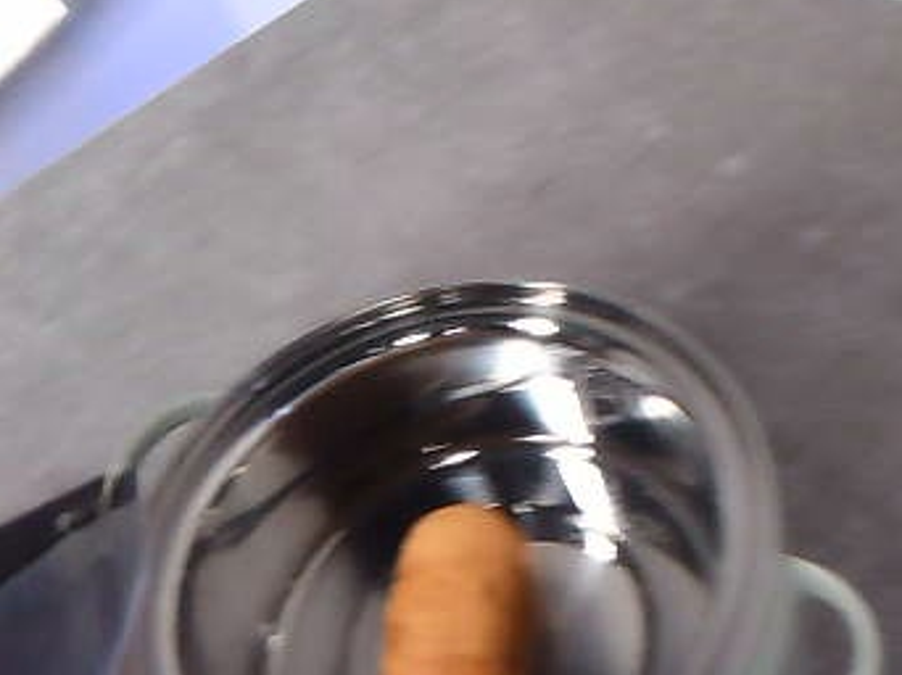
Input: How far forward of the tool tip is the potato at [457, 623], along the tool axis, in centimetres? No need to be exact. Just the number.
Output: 24
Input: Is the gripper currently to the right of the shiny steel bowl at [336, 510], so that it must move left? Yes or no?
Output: Yes.
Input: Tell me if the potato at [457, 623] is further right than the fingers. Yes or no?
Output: No.
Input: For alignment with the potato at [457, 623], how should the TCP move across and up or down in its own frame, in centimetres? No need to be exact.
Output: 4 to the left, 20 down
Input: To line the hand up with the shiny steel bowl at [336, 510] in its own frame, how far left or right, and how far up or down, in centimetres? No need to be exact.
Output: 10 to the left, 22 down
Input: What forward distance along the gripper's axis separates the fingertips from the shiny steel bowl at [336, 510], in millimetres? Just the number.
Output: 334
